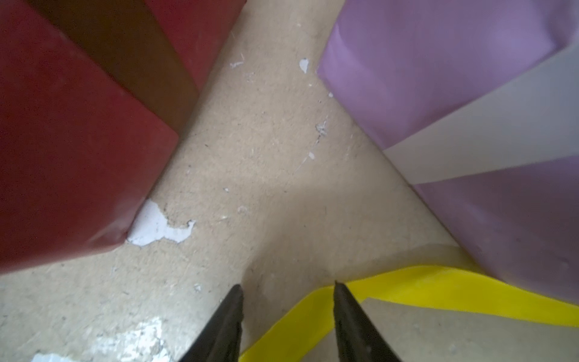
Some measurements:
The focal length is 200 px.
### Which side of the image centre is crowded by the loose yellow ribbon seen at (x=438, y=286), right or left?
right

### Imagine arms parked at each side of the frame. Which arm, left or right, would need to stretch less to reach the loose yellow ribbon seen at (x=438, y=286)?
right

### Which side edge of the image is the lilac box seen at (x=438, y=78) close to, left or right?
right

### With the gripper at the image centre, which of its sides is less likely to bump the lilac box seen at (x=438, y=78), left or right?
left

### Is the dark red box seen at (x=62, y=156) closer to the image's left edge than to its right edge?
yes

